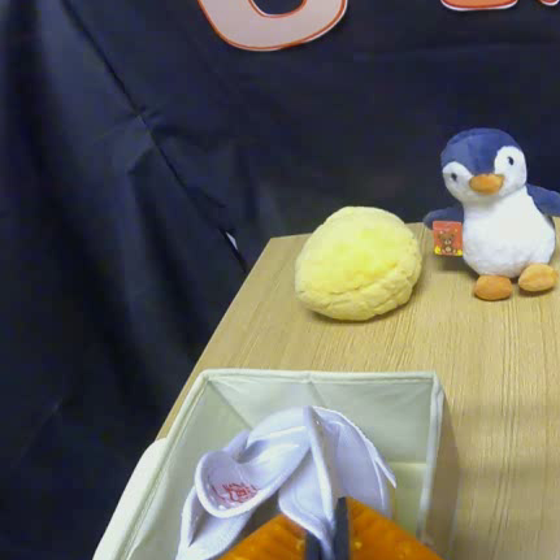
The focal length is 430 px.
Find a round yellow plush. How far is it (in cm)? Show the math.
Pixel: (359, 261)
Edges: (295, 264), (422, 264)
Size in the image = 422 − 295 = 127 px
Actual size ≈ 15.8 cm
Distance = focal length × actual size ÷ size in the image = 430 × 15.8 ÷ 127 = 53.5 cm
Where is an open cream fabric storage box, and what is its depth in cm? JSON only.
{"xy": [376, 407], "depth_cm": 30.0}
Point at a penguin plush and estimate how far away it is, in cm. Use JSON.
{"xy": [504, 216], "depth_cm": 45.9}
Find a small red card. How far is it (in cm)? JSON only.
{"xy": [447, 237], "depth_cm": 52.6}
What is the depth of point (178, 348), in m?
1.01
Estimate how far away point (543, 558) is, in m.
0.28
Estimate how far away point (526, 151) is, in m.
0.61
